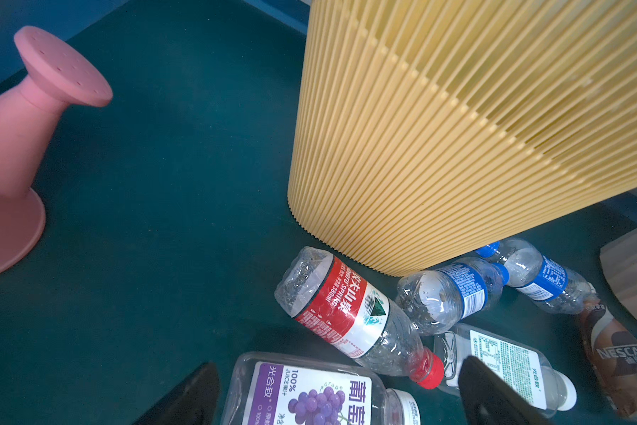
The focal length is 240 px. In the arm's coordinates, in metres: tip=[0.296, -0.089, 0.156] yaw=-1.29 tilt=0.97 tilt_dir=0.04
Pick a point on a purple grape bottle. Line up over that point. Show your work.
Purple grape bottle: at (306, 390)
Going straight down, the gripper lands at: (287, 369)
Error right in the image ≈ 0.016 m
Error up in the image ≈ -0.014 m
Image right, in the arm's axes = (cos(yaw), sin(yaw)) = (cos(-1.29), sin(-1.29)) = (0.277, -0.961)
Image up, in the arm's axes = (-sin(yaw), cos(yaw)) = (0.961, 0.277)
Move = error right * image right + error up * image up = 0.016 * (0.277, -0.961) + (-0.014) * (0.961, 0.277) = (-0.009, -0.019) m
Goal = tip + move = (0.296, -0.089) + (-0.009, -0.019) = (0.287, -0.108) m
Length of the move = sqrt((-0.009)^2 + (-0.019)^2) = 0.021 m
Lined up before the move (within 0.02 m)? 0.021 >= 0.02, so no
